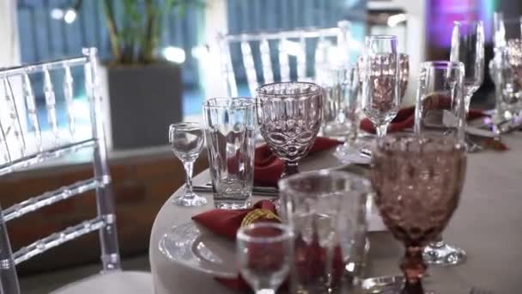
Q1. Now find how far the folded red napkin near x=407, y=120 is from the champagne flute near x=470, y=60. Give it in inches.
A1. 5.3 inches.

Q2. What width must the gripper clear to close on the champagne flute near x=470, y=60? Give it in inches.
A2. 1.9 inches.

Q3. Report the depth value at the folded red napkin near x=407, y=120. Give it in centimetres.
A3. 176.9 centimetres.

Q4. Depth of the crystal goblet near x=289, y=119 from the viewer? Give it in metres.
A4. 1.453 metres.

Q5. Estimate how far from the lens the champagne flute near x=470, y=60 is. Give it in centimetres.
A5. 174.5 centimetres.

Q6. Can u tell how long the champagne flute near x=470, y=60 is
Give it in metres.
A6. 0.200 metres.

